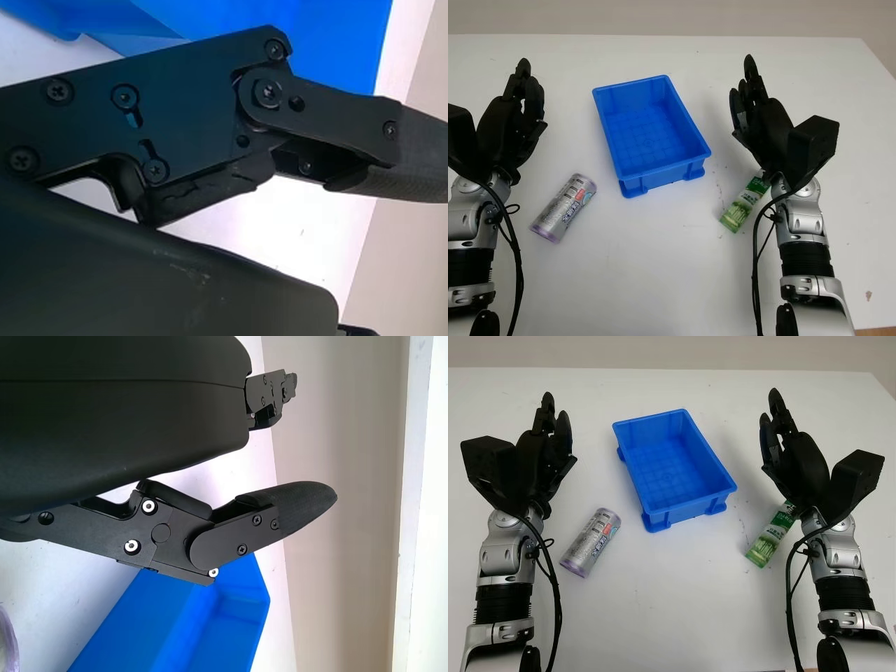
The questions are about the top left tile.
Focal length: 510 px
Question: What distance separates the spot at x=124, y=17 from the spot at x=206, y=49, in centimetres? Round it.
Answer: 11

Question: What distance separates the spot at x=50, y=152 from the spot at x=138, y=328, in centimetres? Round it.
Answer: 3

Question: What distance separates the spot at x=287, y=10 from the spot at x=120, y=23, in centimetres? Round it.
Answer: 19

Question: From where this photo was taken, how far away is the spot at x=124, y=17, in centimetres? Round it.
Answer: 18

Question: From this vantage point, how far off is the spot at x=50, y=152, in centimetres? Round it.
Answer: 7

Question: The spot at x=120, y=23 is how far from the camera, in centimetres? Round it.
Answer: 19

